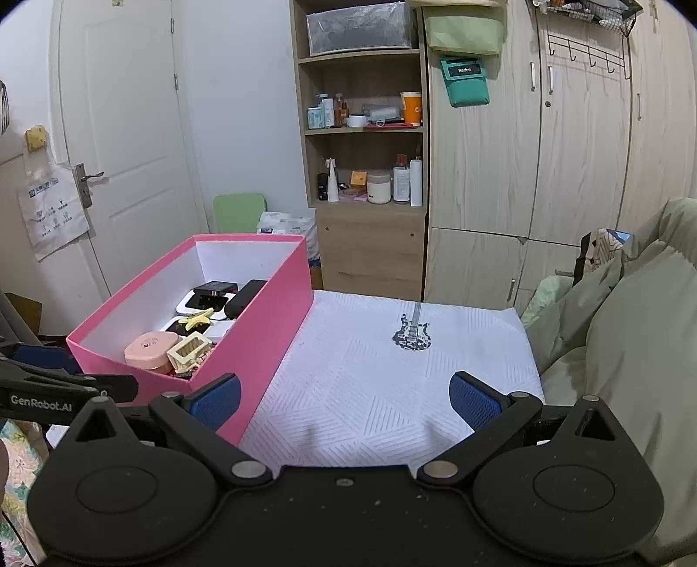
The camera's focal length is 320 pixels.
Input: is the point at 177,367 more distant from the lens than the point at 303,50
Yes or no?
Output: No
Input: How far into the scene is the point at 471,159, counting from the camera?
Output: 94.8 cm
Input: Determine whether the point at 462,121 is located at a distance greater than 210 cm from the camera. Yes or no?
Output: No
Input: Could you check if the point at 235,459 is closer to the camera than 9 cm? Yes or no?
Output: Yes
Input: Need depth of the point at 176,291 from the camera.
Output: 43.6 cm
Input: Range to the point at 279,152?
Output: 145.5 cm
